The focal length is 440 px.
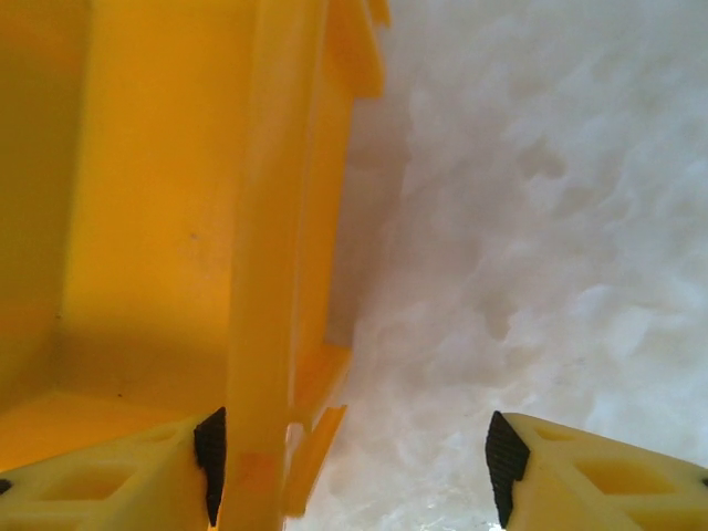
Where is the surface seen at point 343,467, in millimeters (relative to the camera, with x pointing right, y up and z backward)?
(-4, -67, -147)

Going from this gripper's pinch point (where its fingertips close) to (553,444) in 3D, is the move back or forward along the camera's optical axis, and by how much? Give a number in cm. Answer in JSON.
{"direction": "back", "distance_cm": 2.0}

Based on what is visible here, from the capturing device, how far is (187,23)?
0.489ft

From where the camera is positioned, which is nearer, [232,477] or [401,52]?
[232,477]

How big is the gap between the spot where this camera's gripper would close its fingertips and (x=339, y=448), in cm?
5.9

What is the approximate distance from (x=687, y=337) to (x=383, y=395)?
0.09 metres

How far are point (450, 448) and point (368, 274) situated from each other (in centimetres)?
6.2

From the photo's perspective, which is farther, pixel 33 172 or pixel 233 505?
pixel 33 172

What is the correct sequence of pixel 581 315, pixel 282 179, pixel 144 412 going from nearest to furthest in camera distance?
pixel 282 179 → pixel 581 315 → pixel 144 412

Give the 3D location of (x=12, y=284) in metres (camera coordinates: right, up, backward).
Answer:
(-0.112, -0.005, -0.141)

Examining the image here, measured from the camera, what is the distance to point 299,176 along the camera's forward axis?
7.0cm

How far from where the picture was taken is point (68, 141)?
15.2cm

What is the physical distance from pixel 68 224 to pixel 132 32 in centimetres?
7.2

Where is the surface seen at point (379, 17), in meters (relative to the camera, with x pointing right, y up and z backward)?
(0.008, 0.078, -0.133)

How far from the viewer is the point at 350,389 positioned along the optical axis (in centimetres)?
14.6

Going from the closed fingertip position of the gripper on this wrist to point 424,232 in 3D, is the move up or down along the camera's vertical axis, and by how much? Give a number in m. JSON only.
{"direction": "up", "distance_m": 0.047}

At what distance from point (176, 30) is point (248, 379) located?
135 millimetres

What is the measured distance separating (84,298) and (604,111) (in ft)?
0.61

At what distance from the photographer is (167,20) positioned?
15.0 centimetres

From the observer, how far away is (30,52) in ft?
0.45

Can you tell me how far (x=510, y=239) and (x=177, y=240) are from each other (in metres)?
0.11

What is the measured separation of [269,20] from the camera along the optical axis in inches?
2.61

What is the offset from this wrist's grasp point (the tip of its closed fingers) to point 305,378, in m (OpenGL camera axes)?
(-0.013, 0.007, -0.019)

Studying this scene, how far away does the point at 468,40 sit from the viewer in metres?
0.14

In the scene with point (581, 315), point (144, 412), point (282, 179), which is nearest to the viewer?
point (282, 179)

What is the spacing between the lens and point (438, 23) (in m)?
0.14

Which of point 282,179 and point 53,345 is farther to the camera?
point 53,345
